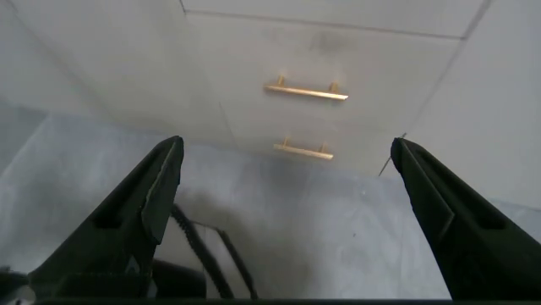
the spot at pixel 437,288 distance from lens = 67 cm.
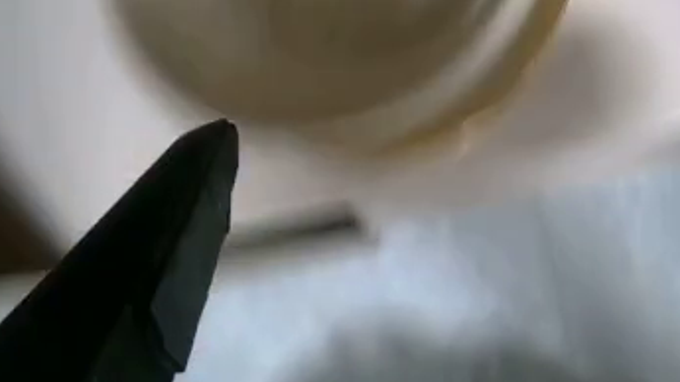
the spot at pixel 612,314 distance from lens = 57 cm.
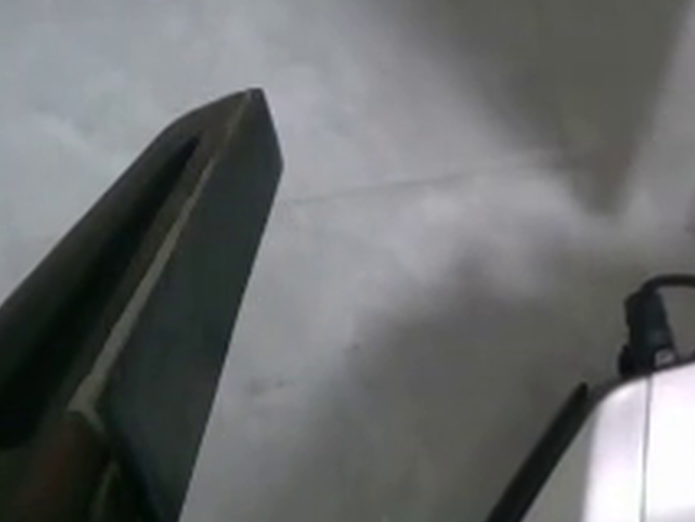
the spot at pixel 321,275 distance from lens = 82 cm.
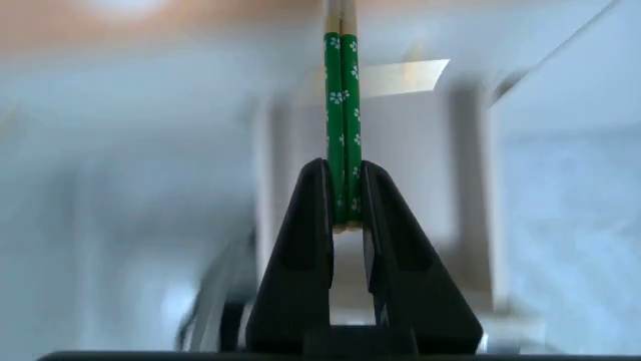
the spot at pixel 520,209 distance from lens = 87 cm.
